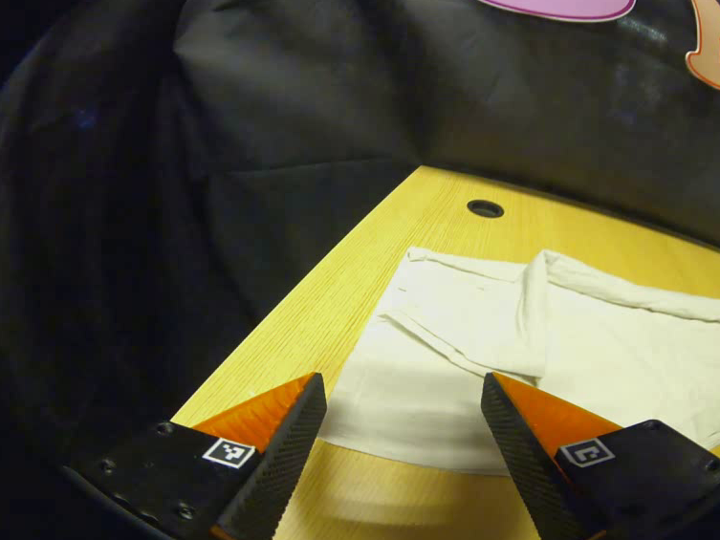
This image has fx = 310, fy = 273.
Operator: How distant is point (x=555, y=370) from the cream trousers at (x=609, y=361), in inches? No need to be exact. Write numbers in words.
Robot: two inches
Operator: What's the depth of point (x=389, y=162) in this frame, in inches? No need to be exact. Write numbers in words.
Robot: twenty inches
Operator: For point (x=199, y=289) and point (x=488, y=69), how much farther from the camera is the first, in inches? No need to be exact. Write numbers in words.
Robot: eleven inches
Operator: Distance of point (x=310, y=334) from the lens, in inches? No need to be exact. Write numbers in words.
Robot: ten inches
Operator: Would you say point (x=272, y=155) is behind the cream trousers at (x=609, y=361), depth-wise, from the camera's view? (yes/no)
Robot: yes
